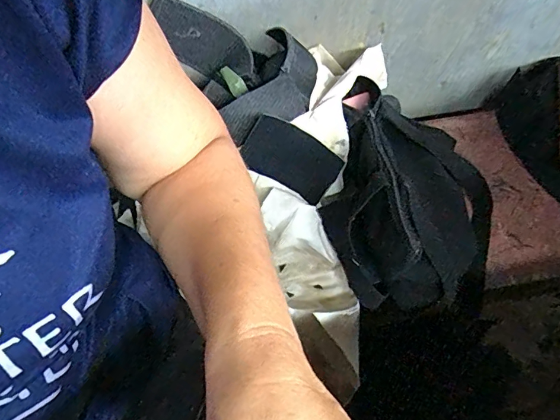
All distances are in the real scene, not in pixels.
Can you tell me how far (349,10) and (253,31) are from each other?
0.404 feet

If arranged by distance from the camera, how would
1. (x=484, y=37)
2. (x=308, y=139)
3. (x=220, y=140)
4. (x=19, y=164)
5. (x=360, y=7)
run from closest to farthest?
(x=19, y=164) → (x=220, y=140) → (x=308, y=139) → (x=360, y=7) → (x=484, y=37)

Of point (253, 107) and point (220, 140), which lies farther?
point (253, 107)

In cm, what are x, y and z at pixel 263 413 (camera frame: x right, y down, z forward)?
(-0.6, 7.3, 15.4)

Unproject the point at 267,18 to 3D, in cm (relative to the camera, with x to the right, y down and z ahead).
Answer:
(-1.5, -23.7, 53.4)

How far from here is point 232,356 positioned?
6.89 inches

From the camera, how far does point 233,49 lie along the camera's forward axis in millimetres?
526

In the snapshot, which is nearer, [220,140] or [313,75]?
[220,140]

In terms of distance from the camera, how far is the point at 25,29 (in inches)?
6.53

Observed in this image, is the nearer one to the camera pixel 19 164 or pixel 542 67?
pixel 19 164

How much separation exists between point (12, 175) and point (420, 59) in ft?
1.875

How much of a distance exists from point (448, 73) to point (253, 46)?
1.045 ft

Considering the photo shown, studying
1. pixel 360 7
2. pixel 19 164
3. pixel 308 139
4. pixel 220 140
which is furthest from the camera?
pixel 360 7

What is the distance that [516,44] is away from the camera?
645 mm

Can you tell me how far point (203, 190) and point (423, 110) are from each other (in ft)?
1.762

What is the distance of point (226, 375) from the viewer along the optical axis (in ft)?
0.558

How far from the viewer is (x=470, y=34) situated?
0.619m

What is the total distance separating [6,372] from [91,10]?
0.179 meters

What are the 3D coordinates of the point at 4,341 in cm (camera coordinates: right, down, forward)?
(-13.4, 6.4, 20.4)

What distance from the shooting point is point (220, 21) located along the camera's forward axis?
52.1 cm

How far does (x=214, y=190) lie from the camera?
0.276m

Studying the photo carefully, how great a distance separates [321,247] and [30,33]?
15.13 inches

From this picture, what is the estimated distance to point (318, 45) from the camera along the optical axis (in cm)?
57.8
